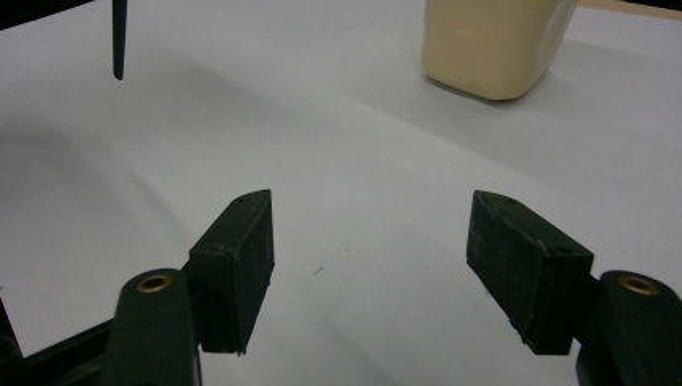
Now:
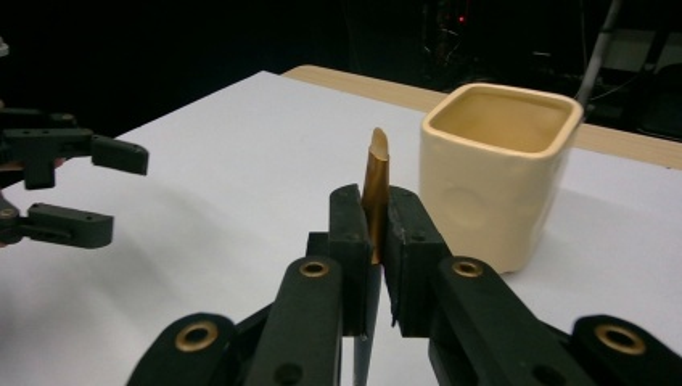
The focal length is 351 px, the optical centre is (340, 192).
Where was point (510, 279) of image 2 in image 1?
[511, 108]
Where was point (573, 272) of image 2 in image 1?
[576, 104]
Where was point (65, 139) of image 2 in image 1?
out of view
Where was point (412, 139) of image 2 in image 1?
[421, 4]
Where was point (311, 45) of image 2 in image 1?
out of view
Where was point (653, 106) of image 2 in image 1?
out of view
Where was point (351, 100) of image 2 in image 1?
out of view
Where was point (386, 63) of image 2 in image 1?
out of view
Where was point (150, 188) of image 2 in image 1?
[144, 44]
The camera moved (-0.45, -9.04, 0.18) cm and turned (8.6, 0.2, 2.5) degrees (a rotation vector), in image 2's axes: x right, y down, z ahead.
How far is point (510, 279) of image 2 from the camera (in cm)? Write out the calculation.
Match in image 1: (511, 108)
Lens distortion: small
Without the rotation = (511, 108) rotated by (-8.6, -0.2, -2.5) degrees = (503, 155)
Parallax in y = 155 − 279 = -124 px
Pixels from centre = 155 − 192 = -37 px
Depth = (focal length × move down − pixels from centre × move ahead) / parallax = (351 × (-9.04) − (-37) × 0.18) / (-124) = (-3173.04 − (-6.66)) / (-124) = -3166.38 / (-124) = 25.5 cm
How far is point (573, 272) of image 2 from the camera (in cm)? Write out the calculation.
Match in image 1: (576, 104)
Lens distortion: small
Without the rotation = (576, 104) rotated by (-8.6, -0.2, -2.5) degrees = (565, 149)
Parallax in y = 149 − 272 = -123 px
Pixels from centre = 149 − 192 = -43 px
Depth = (focal length × move down − pixels from centre × move ahead) / parallax = (351 × (-9.04) − (-43) × 0.18) / (-123) = (-3173.04 − (-7.74)) / (-123) = -3165.3 / (-123) = 25.7 cm
